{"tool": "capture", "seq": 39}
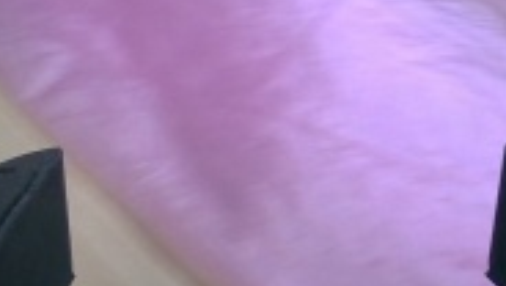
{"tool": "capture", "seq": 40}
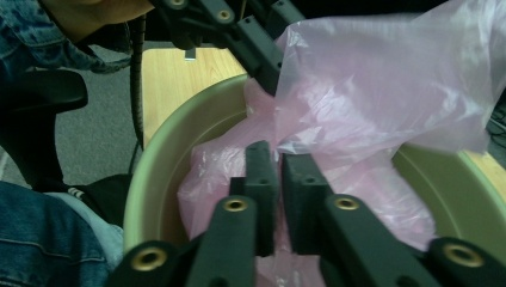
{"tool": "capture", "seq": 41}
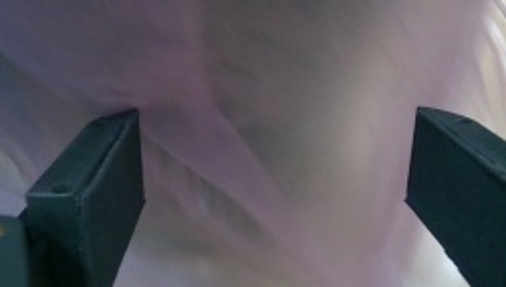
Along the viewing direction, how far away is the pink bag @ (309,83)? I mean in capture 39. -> around 18.0 cm
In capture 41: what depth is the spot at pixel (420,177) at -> around 9.7 cm
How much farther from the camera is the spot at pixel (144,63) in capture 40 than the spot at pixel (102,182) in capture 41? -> 40.8 cm
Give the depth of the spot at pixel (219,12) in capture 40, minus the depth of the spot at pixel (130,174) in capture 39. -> -2.9 cm
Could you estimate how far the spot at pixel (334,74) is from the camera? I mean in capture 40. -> around 11.0 cm
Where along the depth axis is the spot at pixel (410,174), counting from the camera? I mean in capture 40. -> around 20.5 cm
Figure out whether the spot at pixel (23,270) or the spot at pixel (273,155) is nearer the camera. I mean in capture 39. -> the spot at pixel (23,270)
